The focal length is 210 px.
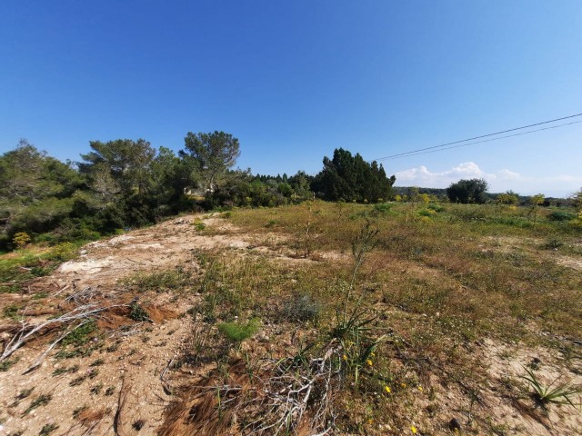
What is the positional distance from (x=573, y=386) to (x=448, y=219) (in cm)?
1083

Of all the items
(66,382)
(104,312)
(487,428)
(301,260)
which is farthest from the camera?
(301,260)

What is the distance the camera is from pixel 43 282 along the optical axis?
4.52 metres

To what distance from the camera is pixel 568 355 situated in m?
2.80

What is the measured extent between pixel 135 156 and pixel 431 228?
22233mm

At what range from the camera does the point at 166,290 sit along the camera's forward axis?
169 inches

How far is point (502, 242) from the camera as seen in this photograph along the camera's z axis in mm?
7973

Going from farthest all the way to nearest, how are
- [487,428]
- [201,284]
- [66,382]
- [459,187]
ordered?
[459,187] → [201,284] → [66,382] → [487,428]

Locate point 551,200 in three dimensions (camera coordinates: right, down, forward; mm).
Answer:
(30168, -2053, 24578)

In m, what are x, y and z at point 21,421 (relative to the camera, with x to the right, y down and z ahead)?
(-2.42, 1.83, 1.90)

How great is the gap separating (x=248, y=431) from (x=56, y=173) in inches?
1325

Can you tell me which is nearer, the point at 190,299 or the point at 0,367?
the point at 0,367

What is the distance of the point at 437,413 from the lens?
79.7 inches

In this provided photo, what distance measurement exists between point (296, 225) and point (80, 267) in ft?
25.3

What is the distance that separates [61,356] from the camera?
2.62 meters

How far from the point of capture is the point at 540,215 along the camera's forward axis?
12750 millimetres

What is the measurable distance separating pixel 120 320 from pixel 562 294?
8.19 metres

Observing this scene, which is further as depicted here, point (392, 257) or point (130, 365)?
point (392, 257)

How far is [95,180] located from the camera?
16.9 m

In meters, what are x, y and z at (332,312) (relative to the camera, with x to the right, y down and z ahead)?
(0.70, 1.61, 3.59)

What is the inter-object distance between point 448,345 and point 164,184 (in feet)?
68.3

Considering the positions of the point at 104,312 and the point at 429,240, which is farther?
the point at 429,240

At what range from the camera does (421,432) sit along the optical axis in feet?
6.12
